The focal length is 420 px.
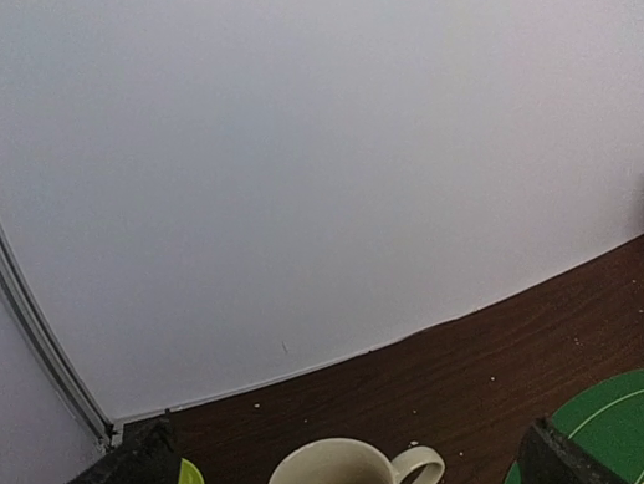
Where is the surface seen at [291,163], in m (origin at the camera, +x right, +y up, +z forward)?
(-0.035, 0.090, 0.475)

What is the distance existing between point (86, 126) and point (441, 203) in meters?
0.45

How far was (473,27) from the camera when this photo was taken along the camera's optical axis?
46.3 centimetres

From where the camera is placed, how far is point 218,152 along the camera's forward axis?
0.45 meters

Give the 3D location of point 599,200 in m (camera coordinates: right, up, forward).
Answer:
(0.491, 0.072, 0.627)

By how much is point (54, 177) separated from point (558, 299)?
0.72 metres

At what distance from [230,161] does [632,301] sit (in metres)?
0.62

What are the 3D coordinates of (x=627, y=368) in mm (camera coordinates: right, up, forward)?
(392, -166, 424)

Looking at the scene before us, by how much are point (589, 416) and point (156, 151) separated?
1.889 feet

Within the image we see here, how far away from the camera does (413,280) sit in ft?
1.89

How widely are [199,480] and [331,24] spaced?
508 mm

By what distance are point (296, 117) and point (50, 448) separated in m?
0.51

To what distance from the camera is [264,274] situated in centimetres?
51.7

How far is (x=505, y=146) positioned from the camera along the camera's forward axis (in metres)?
0.54

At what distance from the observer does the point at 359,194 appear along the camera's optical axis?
0.51m

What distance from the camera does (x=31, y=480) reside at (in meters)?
0.34

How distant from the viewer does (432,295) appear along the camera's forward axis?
1.952 ft

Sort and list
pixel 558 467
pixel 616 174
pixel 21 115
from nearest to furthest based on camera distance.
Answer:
pixel 558 467
pixel 21 115
pixel 616 174

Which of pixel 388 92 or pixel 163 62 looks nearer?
pixel 163 62

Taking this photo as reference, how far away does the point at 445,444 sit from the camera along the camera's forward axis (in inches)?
16.27

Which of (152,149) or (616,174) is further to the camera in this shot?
(616,174)

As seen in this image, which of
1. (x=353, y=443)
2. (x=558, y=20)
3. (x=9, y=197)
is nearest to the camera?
(x=353, y=443)
